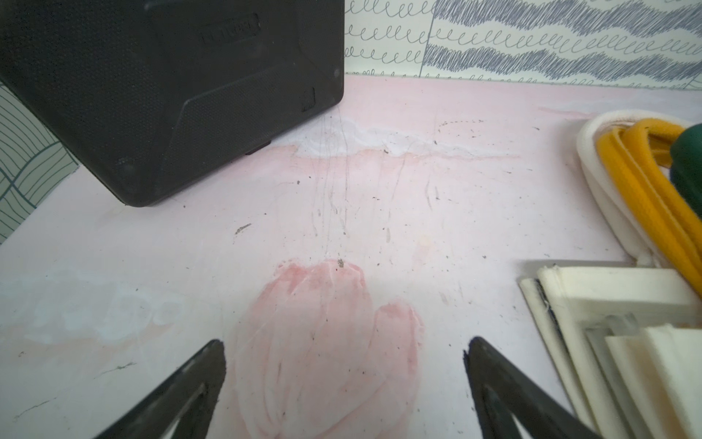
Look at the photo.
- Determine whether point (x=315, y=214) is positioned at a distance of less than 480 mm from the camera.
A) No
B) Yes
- B
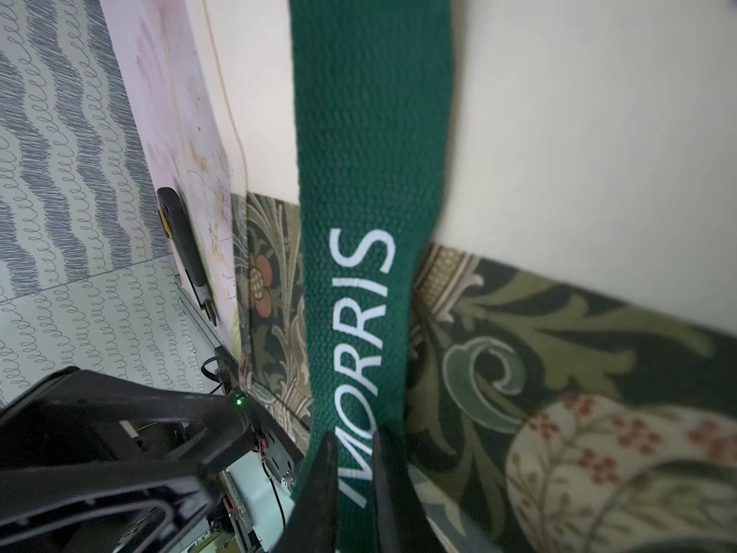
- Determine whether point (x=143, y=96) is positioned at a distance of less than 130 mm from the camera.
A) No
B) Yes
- A
